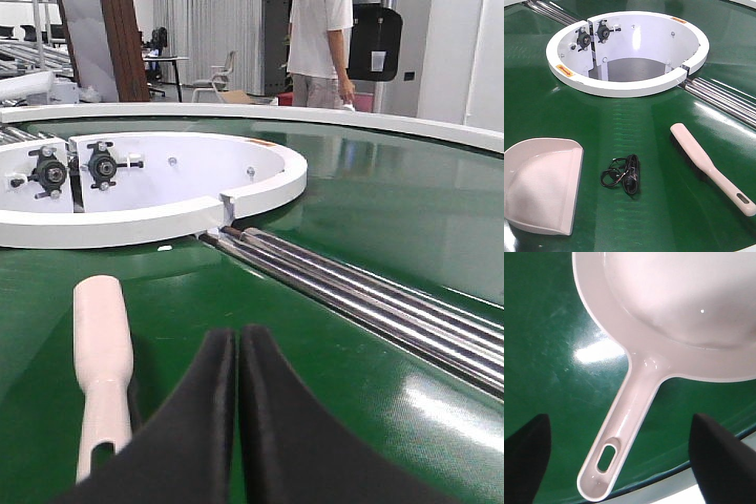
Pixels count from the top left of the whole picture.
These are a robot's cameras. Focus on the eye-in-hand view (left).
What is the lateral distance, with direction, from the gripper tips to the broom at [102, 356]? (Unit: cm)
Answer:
About 8.2 centimeters left.
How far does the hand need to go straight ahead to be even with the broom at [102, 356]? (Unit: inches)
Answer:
The broom at [102, 356] is 7.1 inches ahead.
